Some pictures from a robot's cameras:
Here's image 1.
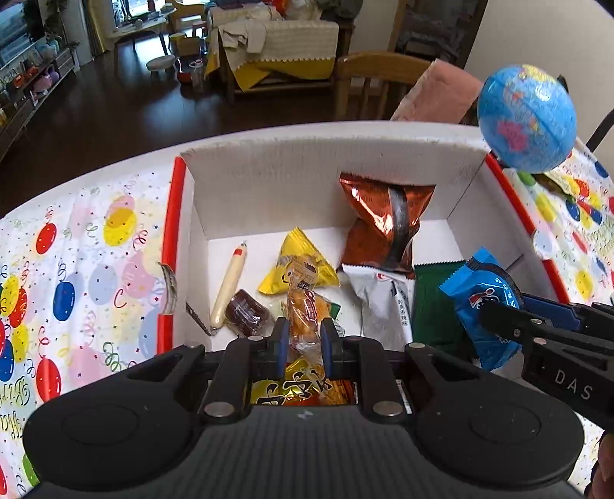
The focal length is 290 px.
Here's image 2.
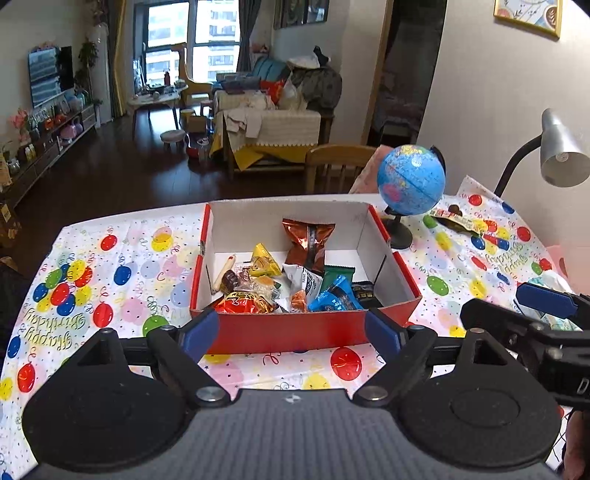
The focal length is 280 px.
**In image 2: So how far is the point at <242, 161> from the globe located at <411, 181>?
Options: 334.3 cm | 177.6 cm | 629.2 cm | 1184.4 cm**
177.6 cm

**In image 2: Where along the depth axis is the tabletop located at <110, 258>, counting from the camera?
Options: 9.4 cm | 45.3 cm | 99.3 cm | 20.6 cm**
45.3 cm

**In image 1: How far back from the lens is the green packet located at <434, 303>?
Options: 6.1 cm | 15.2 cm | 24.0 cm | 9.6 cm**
24.0 cm

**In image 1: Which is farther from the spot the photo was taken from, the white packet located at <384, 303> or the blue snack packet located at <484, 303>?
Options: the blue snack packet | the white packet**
the white packet

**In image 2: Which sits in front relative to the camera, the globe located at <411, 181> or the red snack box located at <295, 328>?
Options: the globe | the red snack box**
the red snack box

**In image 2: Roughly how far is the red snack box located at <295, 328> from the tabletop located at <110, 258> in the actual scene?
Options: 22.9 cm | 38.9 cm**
38.9 cm

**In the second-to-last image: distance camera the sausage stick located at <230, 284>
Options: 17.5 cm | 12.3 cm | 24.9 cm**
24.9 cm

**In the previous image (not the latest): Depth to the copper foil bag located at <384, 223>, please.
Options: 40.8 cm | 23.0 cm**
23.0 cm

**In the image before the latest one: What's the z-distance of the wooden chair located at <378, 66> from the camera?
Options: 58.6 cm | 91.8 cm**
58.6 cm

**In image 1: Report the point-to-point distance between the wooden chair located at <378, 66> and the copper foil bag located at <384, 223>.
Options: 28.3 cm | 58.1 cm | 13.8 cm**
58.1 cm

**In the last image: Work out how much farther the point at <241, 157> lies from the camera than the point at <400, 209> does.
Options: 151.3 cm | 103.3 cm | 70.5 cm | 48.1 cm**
151.3 cm

